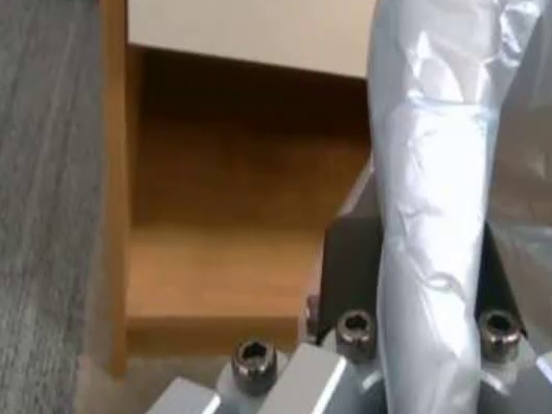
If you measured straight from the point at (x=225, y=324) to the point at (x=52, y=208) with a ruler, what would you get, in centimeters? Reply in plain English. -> The estimated distance from the point at (x=52, y=208) to the point at (x=225, y=324) is 23 centimeters.
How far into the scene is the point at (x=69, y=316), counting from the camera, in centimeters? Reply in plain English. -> Relative to the camera, the point at (x=69, y=316) sits at a depth of 53 centimeters.
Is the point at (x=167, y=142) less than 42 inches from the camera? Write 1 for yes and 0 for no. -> 1
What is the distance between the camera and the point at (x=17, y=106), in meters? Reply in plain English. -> The range from the camera to the point at (x=17, y=106) is 0.66 meters.
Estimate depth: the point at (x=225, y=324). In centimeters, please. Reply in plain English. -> In this image, the depth of the point at (x=225, y=324) is roughly 48 centimeters.
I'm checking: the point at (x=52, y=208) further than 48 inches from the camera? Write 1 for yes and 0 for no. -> 0
